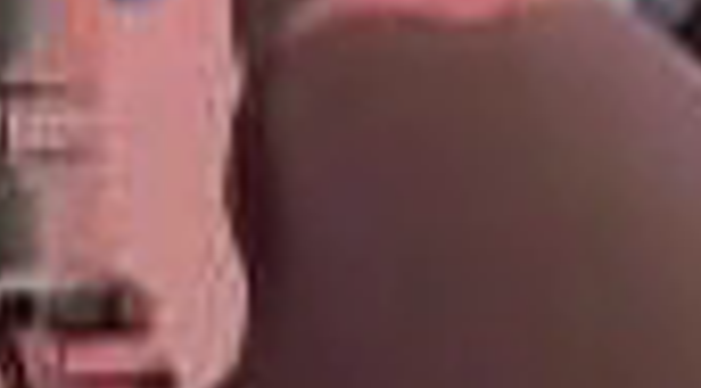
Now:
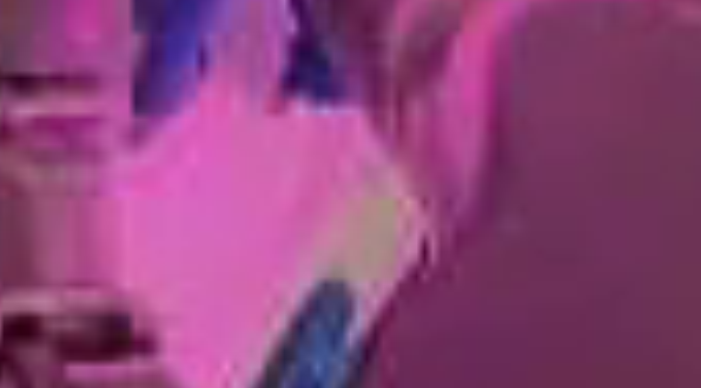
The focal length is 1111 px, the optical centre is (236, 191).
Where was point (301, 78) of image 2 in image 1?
out of view
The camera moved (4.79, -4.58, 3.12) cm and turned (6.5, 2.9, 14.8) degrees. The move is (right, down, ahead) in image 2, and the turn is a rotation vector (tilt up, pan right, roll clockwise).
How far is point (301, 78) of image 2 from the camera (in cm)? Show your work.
In image 1: out of view, so can't triangulate
Depth ≈ 19.1 cm
